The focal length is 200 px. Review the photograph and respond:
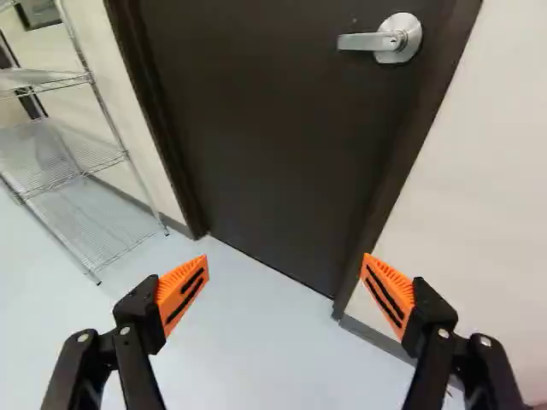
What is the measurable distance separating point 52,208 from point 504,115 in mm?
2303

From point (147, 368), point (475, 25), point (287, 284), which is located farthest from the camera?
point (287, 284)

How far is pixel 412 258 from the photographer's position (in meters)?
0.595

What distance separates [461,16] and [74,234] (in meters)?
1.873

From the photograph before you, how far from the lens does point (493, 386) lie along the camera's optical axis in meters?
0.077

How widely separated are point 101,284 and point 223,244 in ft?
2.018

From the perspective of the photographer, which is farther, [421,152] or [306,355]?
[306,355]

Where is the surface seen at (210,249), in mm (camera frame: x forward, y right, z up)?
(1177, -409, -210)

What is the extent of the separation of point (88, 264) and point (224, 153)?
39.34 inches

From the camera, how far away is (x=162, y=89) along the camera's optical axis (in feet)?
2.404

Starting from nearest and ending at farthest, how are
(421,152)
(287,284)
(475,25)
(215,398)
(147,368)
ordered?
(147,368) → (475,25) → (421,152) → (215,398) → (287,284)

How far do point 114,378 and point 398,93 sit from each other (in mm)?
1229

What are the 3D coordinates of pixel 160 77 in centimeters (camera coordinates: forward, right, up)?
(70.8, -42.9, 48.6)

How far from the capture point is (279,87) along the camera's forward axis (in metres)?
0.539

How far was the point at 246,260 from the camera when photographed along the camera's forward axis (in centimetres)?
112.5

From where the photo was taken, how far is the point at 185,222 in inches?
45.36

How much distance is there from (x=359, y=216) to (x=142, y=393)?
2.093 feet

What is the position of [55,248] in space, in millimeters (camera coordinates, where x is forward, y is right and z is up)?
(1137, -1314, -205)

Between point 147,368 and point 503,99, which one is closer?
point 147,368

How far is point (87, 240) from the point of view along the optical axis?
3.922 feet

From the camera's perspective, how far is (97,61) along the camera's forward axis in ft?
2.365

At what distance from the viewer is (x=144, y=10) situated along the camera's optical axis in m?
0.576

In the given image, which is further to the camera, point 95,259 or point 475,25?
point 95,259
